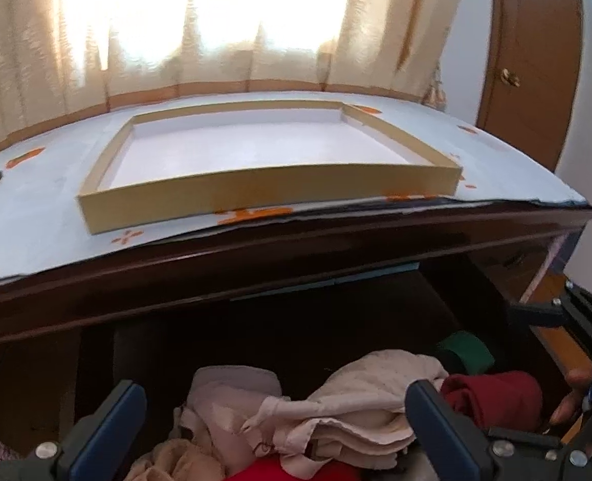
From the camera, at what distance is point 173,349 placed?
0.857ft

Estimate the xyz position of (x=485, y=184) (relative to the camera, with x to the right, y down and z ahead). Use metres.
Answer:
(0.200, -0.067, 0.285)

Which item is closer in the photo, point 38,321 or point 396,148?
point 38,321

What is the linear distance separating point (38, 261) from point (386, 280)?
0.35 meters

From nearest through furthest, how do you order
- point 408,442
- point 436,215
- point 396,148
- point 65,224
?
point 408,442, point 65,224, point 436,215, point 396,148

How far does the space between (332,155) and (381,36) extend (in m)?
0.53

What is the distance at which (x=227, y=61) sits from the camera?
21.88 inches

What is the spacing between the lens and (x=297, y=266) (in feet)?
0.64

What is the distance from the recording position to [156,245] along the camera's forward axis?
0.16 metres

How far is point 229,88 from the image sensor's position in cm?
59.6

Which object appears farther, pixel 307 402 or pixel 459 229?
pixel 459 229

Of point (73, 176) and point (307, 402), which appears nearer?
point (307, 402)

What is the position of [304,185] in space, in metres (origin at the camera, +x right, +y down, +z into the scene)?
(0.005, -0.033, 0.187)

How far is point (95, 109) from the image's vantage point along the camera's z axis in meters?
0.50

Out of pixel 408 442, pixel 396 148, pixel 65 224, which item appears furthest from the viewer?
pixel 396 148

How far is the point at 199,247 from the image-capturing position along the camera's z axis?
164mm

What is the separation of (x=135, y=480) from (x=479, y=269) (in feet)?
1.17

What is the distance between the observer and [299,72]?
620 millimetres

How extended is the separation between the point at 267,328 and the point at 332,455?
0.539 ft

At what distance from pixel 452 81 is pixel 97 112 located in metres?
0.92

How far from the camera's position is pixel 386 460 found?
141 mm

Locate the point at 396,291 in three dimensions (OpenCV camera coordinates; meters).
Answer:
(0.119, 0.057, 0.352)

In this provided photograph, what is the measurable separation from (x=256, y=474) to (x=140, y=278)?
4.97 inches
